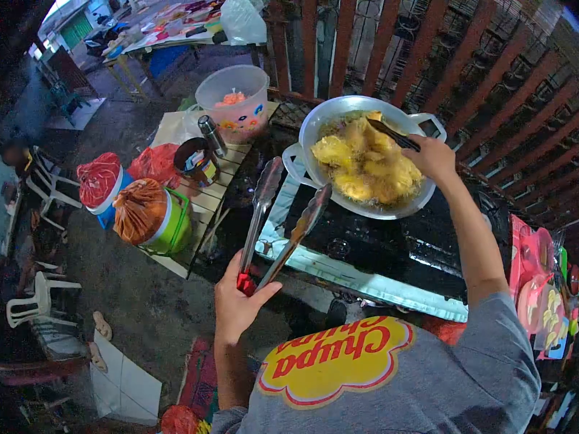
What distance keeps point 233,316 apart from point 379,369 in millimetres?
204

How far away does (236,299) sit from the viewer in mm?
288

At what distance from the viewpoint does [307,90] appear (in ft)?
3.85

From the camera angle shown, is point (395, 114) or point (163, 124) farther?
point (163, 124)

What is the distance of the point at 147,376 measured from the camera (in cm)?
107.0

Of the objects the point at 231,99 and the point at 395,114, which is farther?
the point at 231,99

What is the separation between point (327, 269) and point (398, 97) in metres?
1.09

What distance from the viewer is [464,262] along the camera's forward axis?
274 mm

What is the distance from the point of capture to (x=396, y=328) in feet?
0.79

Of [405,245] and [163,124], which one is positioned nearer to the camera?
[405,245]

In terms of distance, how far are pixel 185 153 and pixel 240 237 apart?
0.61 m

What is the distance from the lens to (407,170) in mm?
460

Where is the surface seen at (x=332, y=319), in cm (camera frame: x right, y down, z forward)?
(23.8, 58.4, 115.6)

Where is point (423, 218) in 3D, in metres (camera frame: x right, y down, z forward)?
(0.328, 0.000, 0.478)

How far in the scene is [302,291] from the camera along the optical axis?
1.22 meters

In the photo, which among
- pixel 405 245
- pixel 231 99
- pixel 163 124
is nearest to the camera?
pixel 405 245

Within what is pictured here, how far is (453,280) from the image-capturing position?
46.7 centimetres

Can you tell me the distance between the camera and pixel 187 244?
823 mm

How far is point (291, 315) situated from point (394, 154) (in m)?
1.02

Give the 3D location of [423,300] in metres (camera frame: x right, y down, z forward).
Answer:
(0.384, 0.237, 0.522)

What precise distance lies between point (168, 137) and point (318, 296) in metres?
1.21

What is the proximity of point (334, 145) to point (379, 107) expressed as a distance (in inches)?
6.91

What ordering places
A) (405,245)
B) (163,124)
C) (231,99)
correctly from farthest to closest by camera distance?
1. (163,124)
2. (231,99)
3. (405,245)
